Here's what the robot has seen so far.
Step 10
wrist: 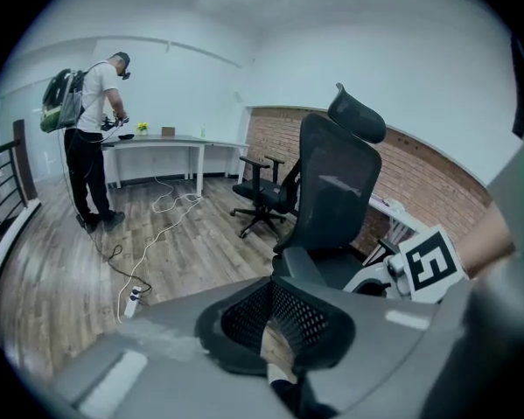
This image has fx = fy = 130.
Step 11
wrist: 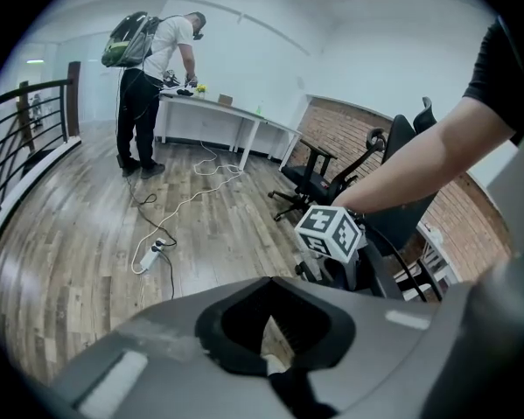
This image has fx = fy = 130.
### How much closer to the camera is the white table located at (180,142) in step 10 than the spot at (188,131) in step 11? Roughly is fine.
0.5 m

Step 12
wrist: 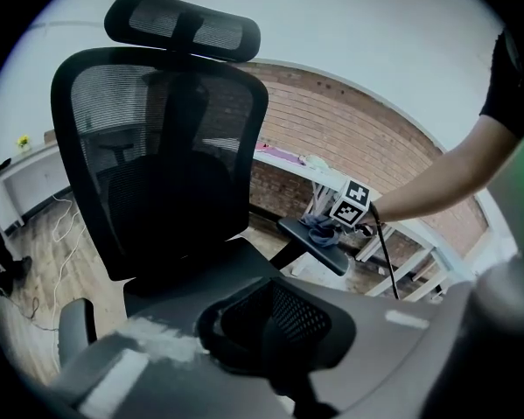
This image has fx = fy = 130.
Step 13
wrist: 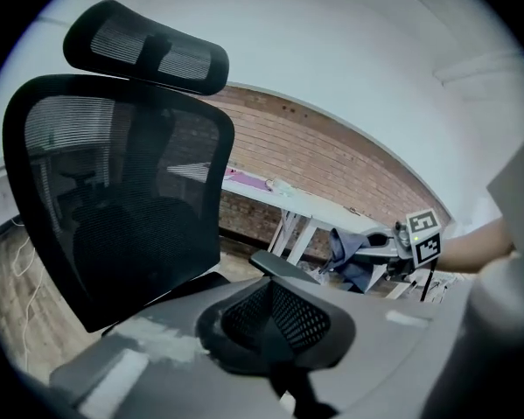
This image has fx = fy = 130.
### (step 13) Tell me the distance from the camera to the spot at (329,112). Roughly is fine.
~0.8 m

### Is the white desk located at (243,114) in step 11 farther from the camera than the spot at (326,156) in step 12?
yep

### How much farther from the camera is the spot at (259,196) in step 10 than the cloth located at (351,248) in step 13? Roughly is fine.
0.9 m

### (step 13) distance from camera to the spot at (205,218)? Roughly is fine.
~0.4 m

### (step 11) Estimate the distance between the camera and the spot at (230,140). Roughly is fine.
~2.1 m

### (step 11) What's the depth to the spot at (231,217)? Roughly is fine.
~1.1 m

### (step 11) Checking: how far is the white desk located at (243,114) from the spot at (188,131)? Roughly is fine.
~1.1 m

